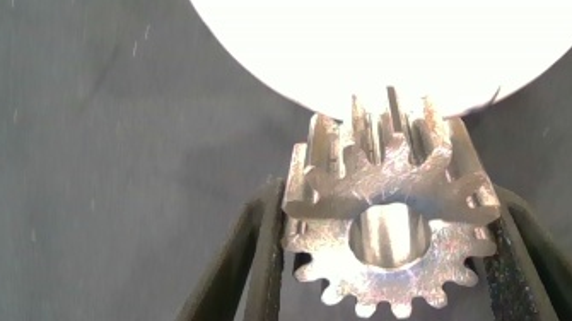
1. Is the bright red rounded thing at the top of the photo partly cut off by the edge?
The rounded thing at the top is white, not red, and it is partly cut off by the edge.
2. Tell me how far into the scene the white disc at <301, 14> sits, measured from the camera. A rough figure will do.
Approximately 17 centimetres.
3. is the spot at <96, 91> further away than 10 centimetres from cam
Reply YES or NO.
YES.
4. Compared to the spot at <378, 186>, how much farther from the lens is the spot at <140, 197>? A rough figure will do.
Approximately 9 centimetres.
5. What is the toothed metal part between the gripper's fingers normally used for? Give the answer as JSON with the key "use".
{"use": "passing on rotation between parts of a machine"}
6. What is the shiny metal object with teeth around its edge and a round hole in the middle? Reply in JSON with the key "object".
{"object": "gear"}
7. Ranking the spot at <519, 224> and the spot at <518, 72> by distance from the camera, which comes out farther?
The spot at <518, 72>.
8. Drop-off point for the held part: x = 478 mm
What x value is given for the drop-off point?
478 mm
